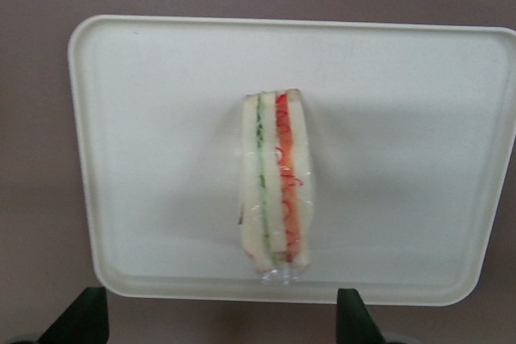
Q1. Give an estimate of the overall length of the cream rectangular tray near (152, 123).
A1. Around 38.5 cm, longest side.

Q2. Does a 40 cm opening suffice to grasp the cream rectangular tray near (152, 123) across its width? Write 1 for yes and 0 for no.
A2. 1

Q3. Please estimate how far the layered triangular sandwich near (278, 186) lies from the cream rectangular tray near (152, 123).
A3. Around 12.9 cm, point to point.

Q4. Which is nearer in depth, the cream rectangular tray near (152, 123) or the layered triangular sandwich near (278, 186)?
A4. The layered triangular sandwich is closer.

